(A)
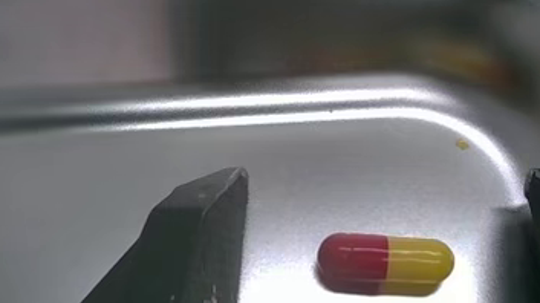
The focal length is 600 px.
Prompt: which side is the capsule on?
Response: right

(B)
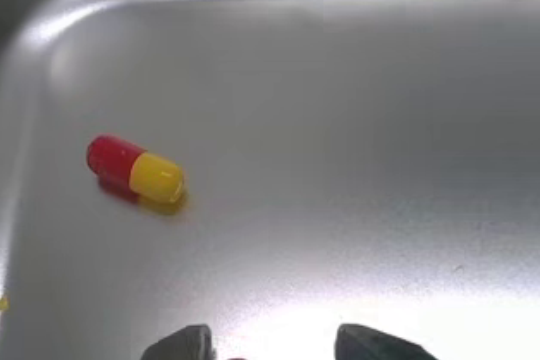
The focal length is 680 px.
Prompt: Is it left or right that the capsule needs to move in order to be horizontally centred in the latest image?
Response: right

